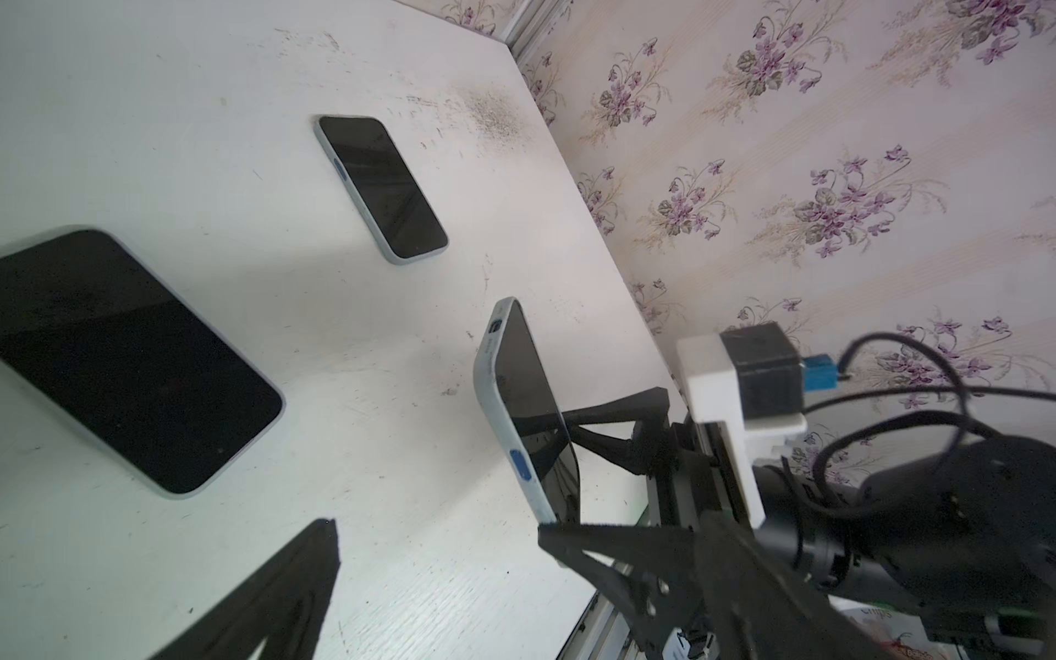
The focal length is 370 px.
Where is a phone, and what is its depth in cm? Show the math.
Location: (394, 207)
Opposite edges: (342, 116), (422, 258)
Size in pixels = √((422 − 342)² + (258 − 116)²) = 163 px
Physical size ≈ 14.9 cm
Depth = focal length × physical size ÷ size in pixels = 370 × 14.9 ÷ 163 = 33.8 cm
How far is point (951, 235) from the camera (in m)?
0.46
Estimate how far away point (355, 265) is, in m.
0.33
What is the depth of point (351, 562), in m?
0.25
